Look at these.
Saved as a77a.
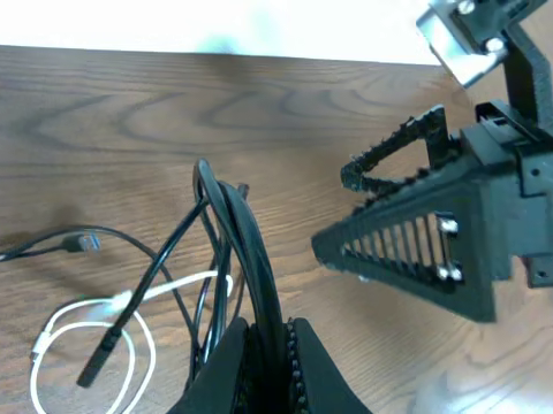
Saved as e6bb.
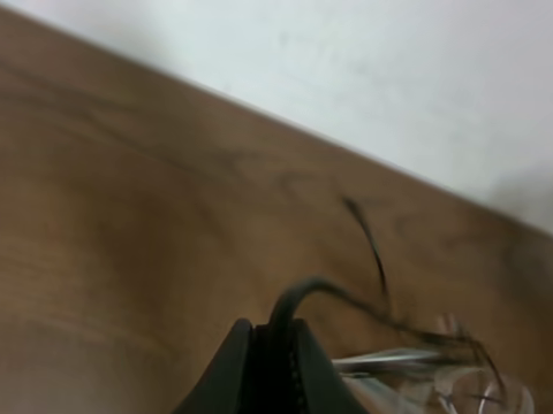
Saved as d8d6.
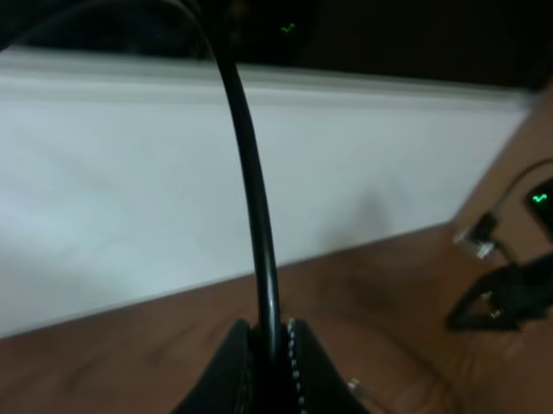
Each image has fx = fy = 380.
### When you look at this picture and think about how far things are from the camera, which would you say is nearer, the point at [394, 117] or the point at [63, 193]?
point at [63, 193]

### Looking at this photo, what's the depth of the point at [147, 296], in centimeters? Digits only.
61.2

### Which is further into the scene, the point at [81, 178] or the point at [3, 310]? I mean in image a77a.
point at [81, 178]

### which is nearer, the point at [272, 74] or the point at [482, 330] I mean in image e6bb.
point at [272, 74]

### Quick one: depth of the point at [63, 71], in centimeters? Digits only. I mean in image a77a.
40.9

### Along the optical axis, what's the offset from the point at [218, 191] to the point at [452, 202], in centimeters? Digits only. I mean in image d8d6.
47.5

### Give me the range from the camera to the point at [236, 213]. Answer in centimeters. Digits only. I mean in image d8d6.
58.9

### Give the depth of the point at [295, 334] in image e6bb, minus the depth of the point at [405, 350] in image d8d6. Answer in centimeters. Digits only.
-60.7

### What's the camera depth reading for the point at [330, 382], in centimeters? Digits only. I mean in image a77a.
6.3

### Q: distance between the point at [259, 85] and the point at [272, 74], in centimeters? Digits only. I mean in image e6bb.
3.0

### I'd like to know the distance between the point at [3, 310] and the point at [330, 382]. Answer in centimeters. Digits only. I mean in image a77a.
34.8

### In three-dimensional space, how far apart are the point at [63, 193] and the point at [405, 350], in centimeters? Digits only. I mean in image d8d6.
61.6

